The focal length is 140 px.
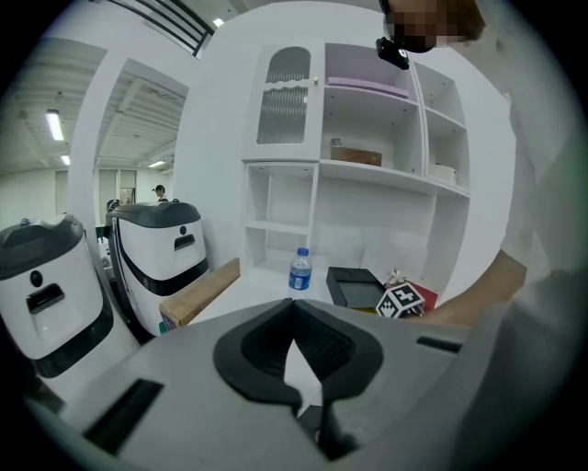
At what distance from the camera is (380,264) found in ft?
2.393

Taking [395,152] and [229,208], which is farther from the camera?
[229,208]

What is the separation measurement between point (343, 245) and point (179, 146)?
171.8 cm

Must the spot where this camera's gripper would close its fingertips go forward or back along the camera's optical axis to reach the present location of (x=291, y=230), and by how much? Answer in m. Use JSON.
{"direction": "forward", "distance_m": 0.412}

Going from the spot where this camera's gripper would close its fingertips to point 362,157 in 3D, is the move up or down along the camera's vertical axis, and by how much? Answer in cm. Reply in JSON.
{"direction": "up", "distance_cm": 34.0}

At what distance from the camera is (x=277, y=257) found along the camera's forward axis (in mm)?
818

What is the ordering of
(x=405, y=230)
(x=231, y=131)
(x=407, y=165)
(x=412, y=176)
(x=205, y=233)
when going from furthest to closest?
1. (x=205, y=233)
2. (x=231, y=131)
3. (x=405, y=230)
4. (x=407, y=165)
5. (x=412, y=176)

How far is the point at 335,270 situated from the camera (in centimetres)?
59.5

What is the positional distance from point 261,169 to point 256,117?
21.6cm

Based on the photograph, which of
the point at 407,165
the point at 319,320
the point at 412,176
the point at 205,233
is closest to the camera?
the point at 319,320

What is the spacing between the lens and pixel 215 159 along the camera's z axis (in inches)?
35.88

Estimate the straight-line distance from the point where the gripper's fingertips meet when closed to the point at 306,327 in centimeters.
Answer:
2.7

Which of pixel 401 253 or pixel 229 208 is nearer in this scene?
pixel 401 253

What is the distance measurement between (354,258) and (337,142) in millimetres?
641

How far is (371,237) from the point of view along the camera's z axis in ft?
2.365

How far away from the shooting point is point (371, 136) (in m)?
0.582

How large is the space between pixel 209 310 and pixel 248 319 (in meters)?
0.445

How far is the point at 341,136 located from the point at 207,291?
3.396ft

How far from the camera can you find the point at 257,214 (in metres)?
0.646

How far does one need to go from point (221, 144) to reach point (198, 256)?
836mm

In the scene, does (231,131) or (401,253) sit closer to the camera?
(401,253)

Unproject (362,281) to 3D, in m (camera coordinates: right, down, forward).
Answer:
(0.290, 0.205, 0.525)

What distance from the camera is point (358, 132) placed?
593mm

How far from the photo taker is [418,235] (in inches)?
25.18

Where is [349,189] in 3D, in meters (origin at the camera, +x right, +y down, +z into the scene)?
(0.307, -0.230, 0.703)

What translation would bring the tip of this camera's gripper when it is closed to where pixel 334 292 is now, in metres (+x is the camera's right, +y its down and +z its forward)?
(0.150, 0.174, 0.377)

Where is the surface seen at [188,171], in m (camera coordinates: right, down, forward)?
(-0.941, -0.547, 1.015)
